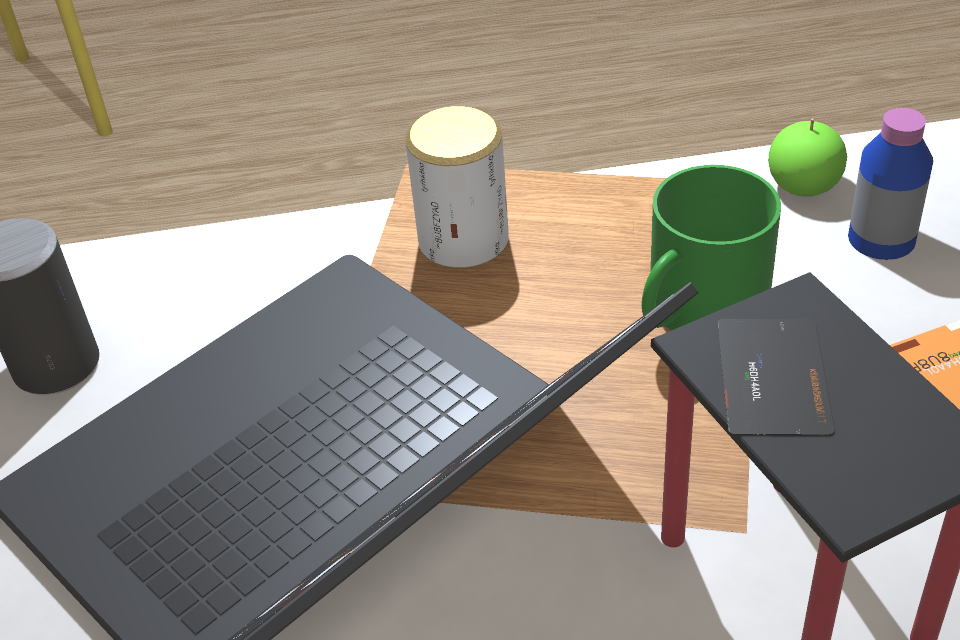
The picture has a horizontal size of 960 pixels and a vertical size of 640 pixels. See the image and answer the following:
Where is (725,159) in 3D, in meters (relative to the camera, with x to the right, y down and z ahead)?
(0.211, -0.138, 1.129)

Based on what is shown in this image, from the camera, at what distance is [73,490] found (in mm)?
892

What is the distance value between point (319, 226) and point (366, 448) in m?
0.26

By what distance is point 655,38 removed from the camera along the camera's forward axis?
8.940ft

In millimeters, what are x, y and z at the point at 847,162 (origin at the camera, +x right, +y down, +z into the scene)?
(313, -134, 1115)

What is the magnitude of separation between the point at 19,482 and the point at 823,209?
0.65 metres

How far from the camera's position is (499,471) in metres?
0.90

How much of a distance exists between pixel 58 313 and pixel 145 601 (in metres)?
0.23

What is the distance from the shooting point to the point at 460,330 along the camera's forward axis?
3.215 ft

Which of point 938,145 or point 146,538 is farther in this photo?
point 938,145

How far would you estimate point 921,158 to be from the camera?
96.9 cm

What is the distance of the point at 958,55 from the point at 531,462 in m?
2.04

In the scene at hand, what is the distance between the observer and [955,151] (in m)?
1.12

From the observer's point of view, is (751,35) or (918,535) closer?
(918,535)

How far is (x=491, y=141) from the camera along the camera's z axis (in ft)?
3.23

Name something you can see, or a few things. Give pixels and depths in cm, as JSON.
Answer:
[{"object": "can", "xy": [458, 186], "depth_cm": 98.6}]

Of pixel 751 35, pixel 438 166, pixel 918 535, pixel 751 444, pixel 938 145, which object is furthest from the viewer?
pixel 751 35

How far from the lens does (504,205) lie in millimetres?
1032
